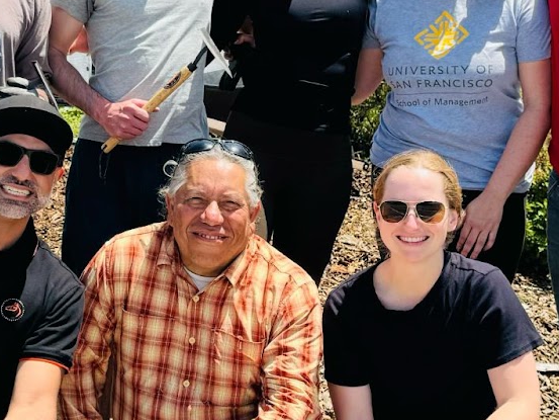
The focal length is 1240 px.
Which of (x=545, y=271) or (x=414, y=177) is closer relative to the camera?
(x=414, y=177)

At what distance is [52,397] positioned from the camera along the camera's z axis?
314cm

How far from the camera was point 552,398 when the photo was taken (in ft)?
18.5

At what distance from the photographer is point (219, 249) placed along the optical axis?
3.28 m

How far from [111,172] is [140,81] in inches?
12.5

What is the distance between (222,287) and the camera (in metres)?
3.31

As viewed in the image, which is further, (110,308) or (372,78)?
(372,78)

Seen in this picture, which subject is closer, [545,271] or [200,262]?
[200,262]

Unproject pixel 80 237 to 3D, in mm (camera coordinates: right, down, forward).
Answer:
(-662, 91, 4104)

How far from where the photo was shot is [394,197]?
3.33 m

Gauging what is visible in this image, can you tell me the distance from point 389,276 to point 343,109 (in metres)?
0.81

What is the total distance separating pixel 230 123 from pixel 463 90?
0.78m

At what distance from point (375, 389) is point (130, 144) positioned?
121 cm

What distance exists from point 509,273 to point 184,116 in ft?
3.83

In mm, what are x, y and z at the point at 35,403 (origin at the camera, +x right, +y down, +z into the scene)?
(-609, 482, 3098)

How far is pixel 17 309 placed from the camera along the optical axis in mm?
3139

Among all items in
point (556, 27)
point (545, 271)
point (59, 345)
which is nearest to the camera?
point (59, 345)

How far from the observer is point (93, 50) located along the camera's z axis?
411 cm

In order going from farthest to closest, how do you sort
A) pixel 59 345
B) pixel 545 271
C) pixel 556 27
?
pixel 545 271 → pixel 556 27 → pixel 59 345

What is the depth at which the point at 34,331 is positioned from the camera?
10.4 ft

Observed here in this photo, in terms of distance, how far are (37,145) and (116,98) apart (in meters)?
0.97

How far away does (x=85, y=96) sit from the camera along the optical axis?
399 cm

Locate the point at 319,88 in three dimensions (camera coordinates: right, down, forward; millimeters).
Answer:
(128, -389, 3978)
